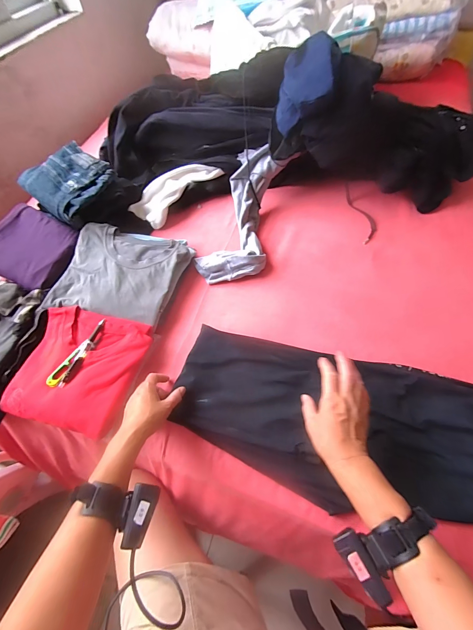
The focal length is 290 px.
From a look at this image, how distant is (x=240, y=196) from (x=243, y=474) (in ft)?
2.09

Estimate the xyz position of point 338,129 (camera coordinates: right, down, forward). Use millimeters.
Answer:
(234, -426, 668)

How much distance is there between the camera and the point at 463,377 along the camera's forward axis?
535mm

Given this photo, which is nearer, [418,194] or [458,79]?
[418,194]

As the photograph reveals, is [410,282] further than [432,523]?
Yes

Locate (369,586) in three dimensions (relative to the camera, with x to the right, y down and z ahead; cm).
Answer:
(14.5, 29.5, 31.6)

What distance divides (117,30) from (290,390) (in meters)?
1.61

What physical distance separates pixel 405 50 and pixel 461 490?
146.6cm

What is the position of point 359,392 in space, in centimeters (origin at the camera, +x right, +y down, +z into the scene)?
(18.2, 11.4, 42.9)

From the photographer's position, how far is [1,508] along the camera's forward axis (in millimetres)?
684

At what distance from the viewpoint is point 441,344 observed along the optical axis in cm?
58.4

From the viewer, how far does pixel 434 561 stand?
0.29 metres

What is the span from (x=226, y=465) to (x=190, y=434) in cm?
8.1

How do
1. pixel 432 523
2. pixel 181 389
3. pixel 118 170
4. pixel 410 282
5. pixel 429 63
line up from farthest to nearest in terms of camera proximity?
pixel 429 63, pixel 118 170, pixel 410 282, pixel 181 389, pixel 432 523

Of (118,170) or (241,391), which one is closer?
(241,391)

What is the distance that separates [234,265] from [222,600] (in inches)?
23.96

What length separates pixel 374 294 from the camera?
643 mm

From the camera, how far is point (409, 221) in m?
0.76

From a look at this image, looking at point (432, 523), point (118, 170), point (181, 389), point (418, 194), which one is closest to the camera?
point (432, 523)

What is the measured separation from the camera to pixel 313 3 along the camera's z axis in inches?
33.82

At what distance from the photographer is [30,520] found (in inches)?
30.18

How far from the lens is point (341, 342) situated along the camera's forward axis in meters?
0.58

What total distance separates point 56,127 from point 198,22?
2.165ft
